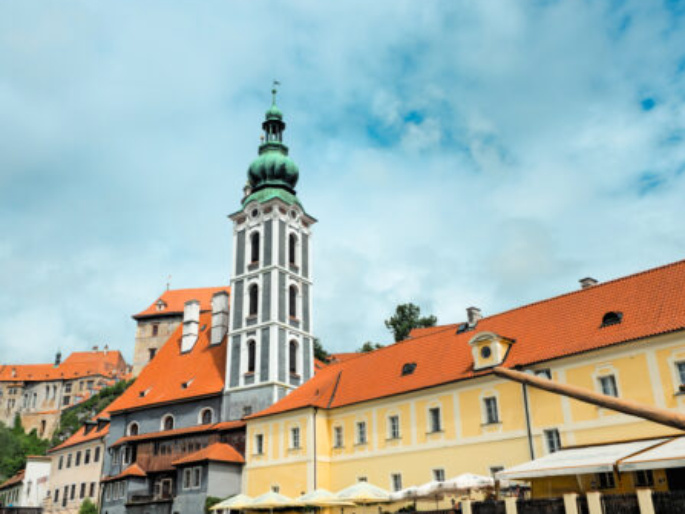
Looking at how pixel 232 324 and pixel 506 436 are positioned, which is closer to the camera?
pixel 506 436

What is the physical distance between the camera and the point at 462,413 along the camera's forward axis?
31.5 meters

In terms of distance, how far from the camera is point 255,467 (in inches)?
1569

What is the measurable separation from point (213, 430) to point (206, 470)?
3779 mm

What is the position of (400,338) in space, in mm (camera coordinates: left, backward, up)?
(-5280, -64344, -7584)

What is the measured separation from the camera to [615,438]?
85.7 feet

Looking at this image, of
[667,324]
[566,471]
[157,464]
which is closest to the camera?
[566,471]

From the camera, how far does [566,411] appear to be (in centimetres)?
2783

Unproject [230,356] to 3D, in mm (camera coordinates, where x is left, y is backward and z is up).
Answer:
(7693, -46251, -6836)

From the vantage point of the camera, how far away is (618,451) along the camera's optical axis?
77.3 feet

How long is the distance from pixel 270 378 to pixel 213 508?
10.5 metres

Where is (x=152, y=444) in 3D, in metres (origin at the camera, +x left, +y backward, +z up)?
(12.91, -45.31, -12.70)

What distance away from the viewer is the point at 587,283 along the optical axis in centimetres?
3497

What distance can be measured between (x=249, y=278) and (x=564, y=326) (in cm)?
2394

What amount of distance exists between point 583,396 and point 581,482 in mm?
21177

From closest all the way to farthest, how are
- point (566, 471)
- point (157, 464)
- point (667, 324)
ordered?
1. point (566, 471)
2. point (667, 324)
3. point (157, 464)

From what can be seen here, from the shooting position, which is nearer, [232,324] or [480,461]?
[480,461]

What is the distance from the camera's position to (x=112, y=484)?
149ft

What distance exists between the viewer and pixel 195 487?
3971 cm

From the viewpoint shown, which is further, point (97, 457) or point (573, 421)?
point (97, 457)

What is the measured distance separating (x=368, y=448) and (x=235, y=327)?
15.8m

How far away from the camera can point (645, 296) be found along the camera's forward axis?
95.6 feet

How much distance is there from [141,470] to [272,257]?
1673 cm
